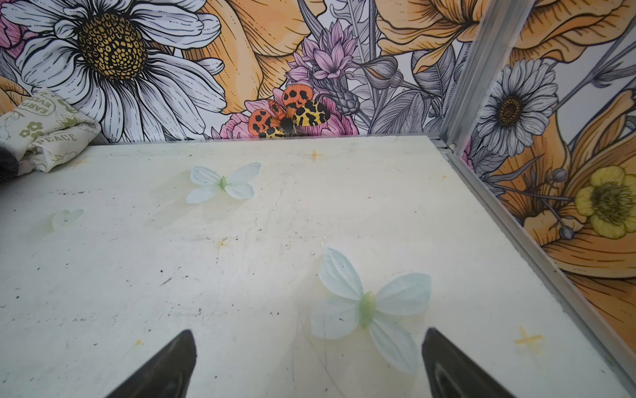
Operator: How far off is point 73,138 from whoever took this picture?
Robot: 35.4 cm.
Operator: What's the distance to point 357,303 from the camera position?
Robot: 19.9 cm.
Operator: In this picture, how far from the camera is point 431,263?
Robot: 23.0 cm.
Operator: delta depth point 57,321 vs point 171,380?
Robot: 10.9 cm.
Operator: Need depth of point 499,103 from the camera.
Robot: 37.2 cm.
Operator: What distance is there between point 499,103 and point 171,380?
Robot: 48.4 cm.
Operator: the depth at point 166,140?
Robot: 44.0 cm.
